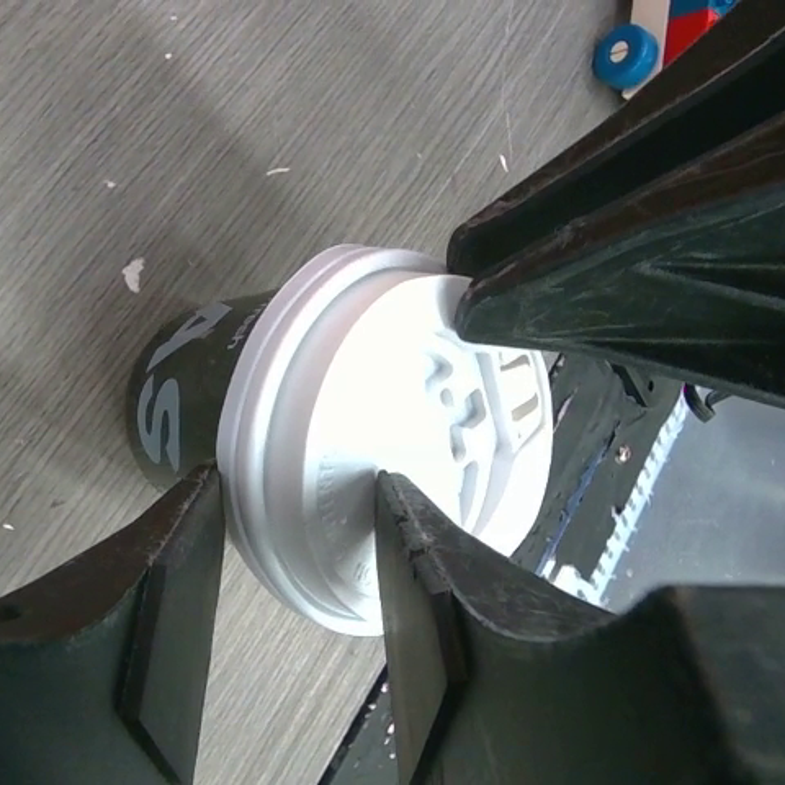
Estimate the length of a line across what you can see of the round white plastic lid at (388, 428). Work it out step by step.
Physical span ≈ 6.7 cm
Opposite edges: (249, 565), (474, 345)
Apparent span = √((474 - 249)² + (565 - 345)²) = 315 px
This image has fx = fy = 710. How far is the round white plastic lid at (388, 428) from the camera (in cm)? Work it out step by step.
Depth = focal length × physical span / apparent span = 710 × 6.7 / 315 = 15.1 cm
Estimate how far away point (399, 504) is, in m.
0.117
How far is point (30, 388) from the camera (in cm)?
20.2
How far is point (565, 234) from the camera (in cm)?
13.3
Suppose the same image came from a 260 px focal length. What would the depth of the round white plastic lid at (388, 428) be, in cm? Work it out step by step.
Depth = focal length × physical span / apparent span = 260 × 6.7 / 315 = 5.5 cm
